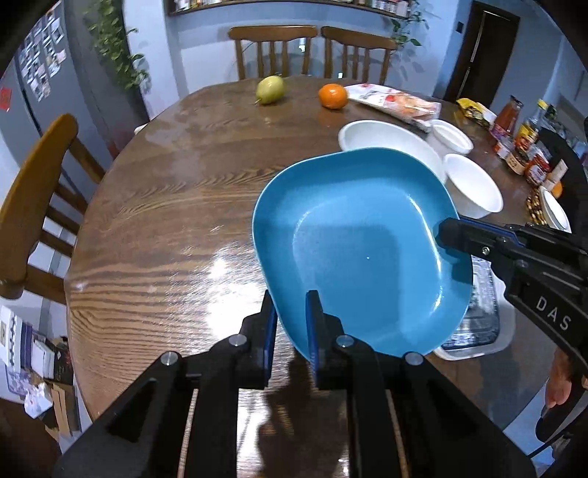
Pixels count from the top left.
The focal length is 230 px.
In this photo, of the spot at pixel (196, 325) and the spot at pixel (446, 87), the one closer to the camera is the spot at pixel (196, 325).
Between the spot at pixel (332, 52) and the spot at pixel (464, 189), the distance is 1134 mm.
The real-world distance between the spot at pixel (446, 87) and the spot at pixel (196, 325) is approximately 3911 mm.
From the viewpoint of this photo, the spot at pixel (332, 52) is 905 mm away.
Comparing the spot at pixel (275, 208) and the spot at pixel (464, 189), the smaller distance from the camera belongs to the spot at pixel (275, 208).
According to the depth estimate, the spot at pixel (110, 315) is 173 mm from the camera.
